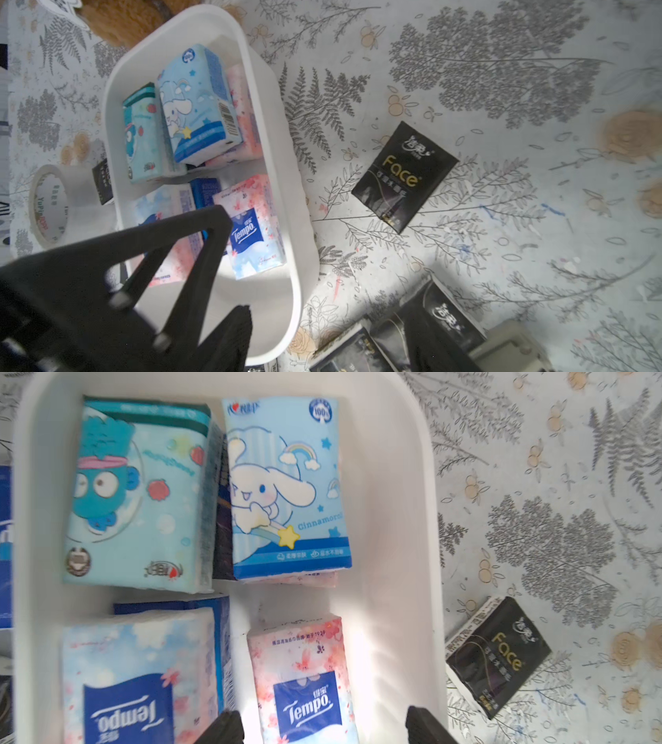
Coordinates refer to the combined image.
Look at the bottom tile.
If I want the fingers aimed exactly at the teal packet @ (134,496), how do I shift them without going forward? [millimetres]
left 71 millimeters, up 66 millimeters
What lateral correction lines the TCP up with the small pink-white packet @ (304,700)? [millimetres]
left 7 millimeters
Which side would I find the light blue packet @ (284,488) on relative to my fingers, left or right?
left
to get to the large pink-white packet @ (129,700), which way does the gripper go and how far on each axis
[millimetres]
left 72 millimeters, up 1 millimeter, forward 7 millimeters
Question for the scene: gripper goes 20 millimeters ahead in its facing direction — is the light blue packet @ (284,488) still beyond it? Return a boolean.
true
